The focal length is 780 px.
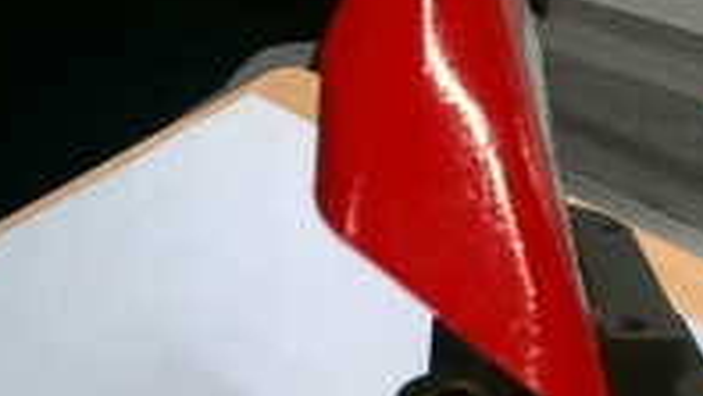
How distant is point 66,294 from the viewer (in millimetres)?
488

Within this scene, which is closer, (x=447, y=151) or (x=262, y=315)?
(x=447, y=151)

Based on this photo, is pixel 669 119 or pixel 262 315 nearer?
pixel 262 315

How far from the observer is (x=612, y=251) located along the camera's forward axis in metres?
0.095

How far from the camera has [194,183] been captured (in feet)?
1.805

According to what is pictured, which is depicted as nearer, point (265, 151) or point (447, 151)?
point (447, 151)

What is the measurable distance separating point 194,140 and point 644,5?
4.594ft

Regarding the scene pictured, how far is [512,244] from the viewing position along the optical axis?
6.5 cm

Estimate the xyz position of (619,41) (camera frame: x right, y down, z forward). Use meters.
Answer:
(0.627, -0.370, 1.756)

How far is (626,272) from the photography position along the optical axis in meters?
0.088

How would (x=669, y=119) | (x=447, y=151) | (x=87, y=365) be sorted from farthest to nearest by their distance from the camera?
(x=669, y=119), (x=87, y=365), (x=447, y=151)

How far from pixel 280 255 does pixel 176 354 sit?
0.279ft

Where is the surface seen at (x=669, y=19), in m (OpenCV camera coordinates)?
(0.709, -0.401, 1.658)

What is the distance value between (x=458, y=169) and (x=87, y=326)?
43.4cm

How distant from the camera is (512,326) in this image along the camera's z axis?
63mm

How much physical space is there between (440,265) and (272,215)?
0.450 m

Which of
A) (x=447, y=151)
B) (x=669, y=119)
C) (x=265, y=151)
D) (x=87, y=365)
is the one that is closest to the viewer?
(x=447, y=151)

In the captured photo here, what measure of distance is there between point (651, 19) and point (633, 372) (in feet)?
5.890

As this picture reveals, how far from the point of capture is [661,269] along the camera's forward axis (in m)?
0.442

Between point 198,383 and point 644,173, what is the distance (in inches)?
46.50

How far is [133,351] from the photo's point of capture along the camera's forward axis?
44.5 centimetres

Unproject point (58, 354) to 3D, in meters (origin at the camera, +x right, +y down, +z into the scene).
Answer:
(-0.157, 0.086, 0.452)

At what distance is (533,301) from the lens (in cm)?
6.3
